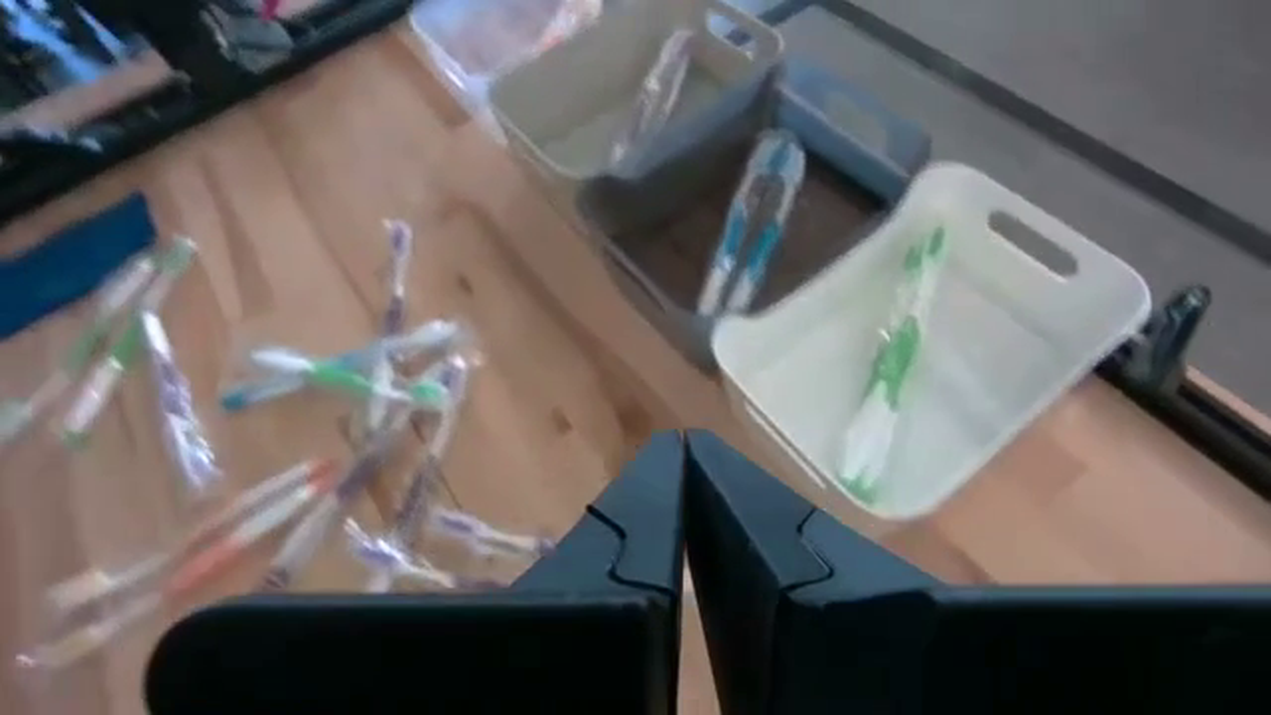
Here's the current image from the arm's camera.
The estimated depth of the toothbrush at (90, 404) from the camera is 482 millimetres.
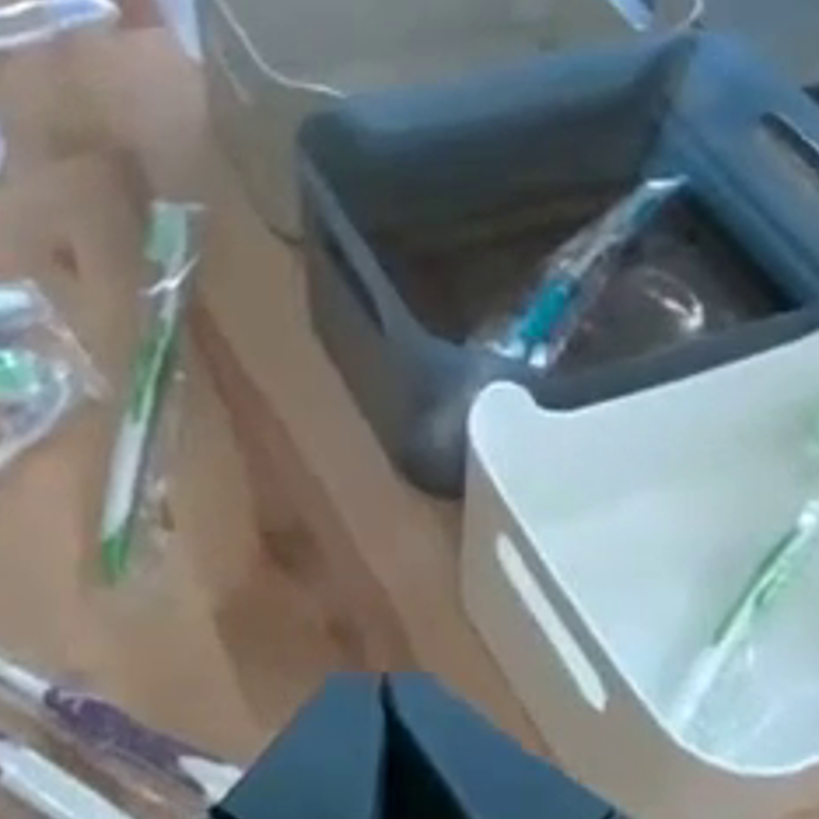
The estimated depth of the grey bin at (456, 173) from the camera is 455 millimetres.
